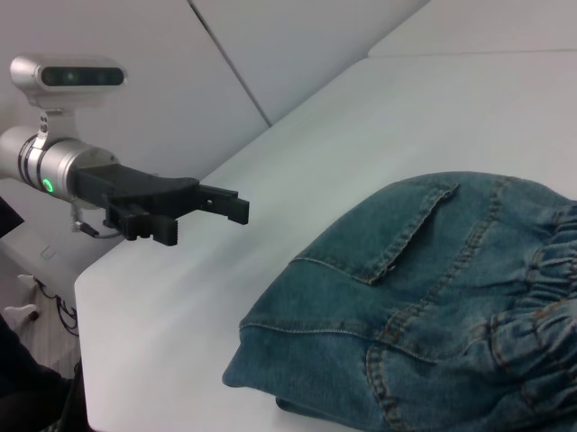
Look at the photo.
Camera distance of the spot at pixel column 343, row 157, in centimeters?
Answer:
Along the camera's viewing axis, the spot at pixel column 343, row 157 is 68.5 centimeters out.
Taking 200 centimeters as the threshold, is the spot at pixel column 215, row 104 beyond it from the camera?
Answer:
No
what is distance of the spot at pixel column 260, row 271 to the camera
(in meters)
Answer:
The depth of the spot at pixel column 260, row 271 is 0.573 meters.
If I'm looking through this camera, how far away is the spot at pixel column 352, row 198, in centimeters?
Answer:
The spot at pixel column 352, row 198 has a depth from the camera of 58.9 centimeters.
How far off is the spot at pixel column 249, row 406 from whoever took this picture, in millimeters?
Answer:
From the lens, the spot at pixel column 249, row 406 is about 418 millimeters away.
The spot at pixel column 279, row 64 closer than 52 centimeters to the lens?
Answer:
No
